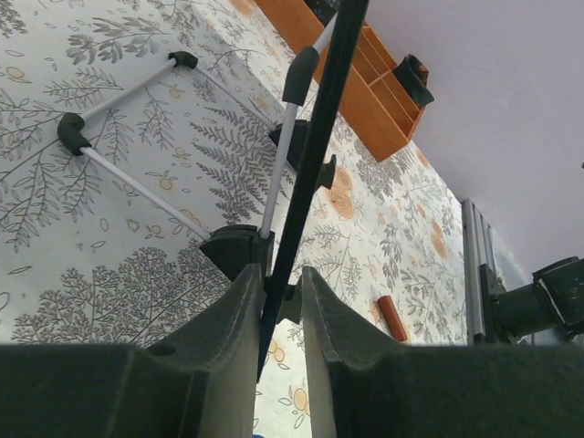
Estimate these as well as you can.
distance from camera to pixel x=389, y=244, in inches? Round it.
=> Close to 18in.
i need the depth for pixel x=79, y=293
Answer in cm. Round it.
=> The depth is 18cm.
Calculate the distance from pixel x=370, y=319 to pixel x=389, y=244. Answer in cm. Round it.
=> The distance is about 13cm.
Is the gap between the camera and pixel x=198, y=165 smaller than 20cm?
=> No.
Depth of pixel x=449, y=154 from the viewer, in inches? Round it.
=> 31in, roughly.
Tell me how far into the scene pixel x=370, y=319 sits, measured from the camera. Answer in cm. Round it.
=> About 34cm from the camera.
